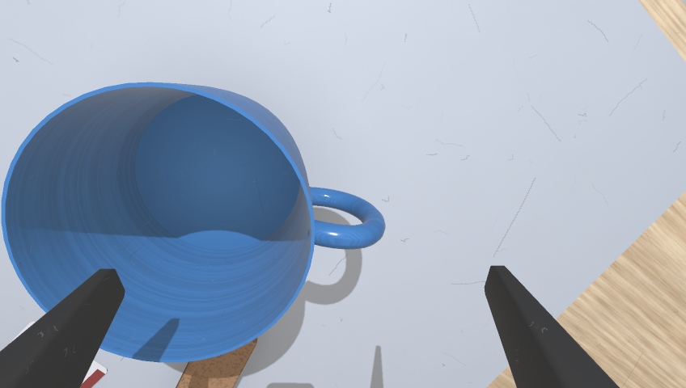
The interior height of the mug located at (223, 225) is 3.7 in.
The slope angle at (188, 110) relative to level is 0°.
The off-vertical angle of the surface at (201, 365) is 90°.
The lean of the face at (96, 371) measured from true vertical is 90°.
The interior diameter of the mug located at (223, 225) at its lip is 3.8 in.
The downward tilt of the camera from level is 73°.
